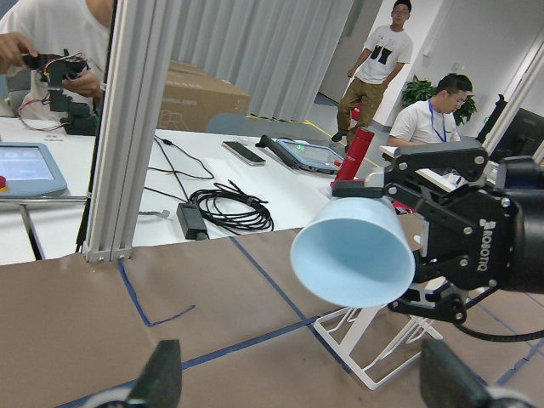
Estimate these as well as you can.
**Find the distance between pixel 246,360 and the camera. [centimeters]**
54.2 centimeters

**So how far away from us is pixel 15,352 in this picture? [centimeters]**
44.1 centimeters

**I want to know how far pixel 516,377 is from the camera. [centimeters]**
71.5 centimeters

**Judging from the image, how far is pixel 516,377 from pixel 297,141? [centimeters]**
116.3 centimeters

**Pixel 297,141 closer than 70 centimeters to the lens?**
no

